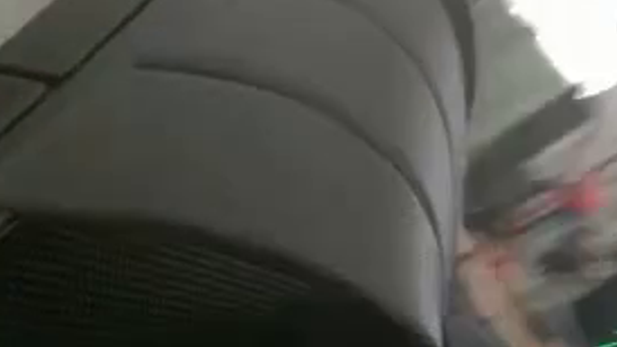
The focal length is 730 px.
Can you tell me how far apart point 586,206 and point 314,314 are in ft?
12.214

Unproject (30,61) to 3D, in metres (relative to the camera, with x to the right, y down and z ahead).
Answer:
(-0.042, -0.017, 0.115)

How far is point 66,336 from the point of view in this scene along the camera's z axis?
3.74 inches

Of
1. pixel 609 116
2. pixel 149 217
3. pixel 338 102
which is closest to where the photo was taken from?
pixel 149 217

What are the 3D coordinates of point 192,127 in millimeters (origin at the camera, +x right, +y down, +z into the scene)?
(-16, -6, 104)

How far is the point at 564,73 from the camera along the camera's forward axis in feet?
12.184

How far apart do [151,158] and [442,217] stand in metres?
0.047

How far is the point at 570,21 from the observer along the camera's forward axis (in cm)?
373.5

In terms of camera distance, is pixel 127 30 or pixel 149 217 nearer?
pixel 149 217

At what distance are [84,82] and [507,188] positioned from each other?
3721 mm

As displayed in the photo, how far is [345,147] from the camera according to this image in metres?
0.109

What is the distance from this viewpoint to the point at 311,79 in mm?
116

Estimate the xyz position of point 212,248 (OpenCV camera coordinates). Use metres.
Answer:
(-0.012, 0.010, 0.094)

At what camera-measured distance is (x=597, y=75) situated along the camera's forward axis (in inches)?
143.99

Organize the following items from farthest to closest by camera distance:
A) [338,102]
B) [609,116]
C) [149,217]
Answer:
[609,116] → [338,102] → [149,217]

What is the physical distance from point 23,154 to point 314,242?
41 mm

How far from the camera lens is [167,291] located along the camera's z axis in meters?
0.096

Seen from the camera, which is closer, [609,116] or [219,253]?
[219,253]

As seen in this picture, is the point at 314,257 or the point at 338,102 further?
the point at 338,102

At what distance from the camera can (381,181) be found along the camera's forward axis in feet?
0.355

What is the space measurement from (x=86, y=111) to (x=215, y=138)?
1.9 cm

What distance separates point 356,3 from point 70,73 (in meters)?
0.053

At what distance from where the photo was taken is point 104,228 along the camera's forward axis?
0.303 feet
